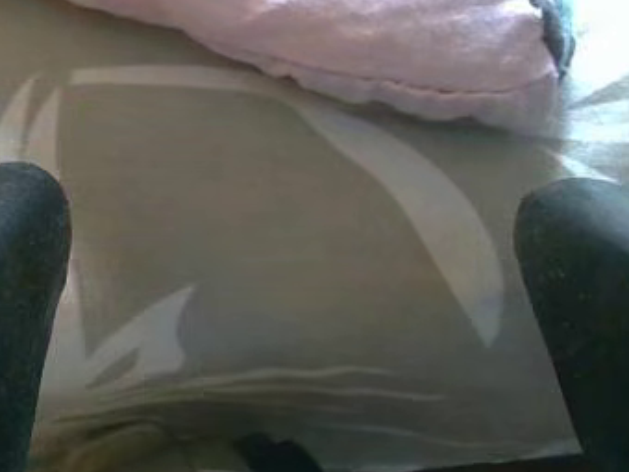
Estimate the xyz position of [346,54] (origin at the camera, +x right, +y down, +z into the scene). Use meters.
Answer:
(0.005, -0.030, 0.122)

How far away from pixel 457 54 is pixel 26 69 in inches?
2.97

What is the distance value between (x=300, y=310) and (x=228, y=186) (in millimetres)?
29

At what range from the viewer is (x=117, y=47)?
128mm

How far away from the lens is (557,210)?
0.10 m

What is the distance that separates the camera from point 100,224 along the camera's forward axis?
136 millimetres

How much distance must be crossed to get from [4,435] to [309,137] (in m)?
0.08

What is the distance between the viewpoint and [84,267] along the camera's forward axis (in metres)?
0.14

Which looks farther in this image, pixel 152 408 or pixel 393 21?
pixel 152 408

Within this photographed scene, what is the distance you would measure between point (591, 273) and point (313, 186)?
6.3 centimetres

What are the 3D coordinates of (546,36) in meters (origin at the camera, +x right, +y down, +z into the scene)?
(0.040, -0.035, 0.131)

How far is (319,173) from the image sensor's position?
13.9cm

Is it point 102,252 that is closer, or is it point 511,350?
point 102,252

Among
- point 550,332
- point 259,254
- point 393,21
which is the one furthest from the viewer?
point 259,254

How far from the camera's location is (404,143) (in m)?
0.14

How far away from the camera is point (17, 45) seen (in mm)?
127

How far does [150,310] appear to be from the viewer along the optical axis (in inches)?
5.67

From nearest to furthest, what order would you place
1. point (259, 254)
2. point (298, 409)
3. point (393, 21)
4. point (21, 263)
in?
point (21, 263), point (393, 21), point (259, 254), point (298, 409)

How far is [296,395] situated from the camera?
16.6cm

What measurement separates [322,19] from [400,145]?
3.1 centimetres

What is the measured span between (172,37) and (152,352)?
0.06m

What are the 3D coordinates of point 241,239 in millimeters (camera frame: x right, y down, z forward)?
(-14, 1, 141)

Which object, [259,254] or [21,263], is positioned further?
[259,254]
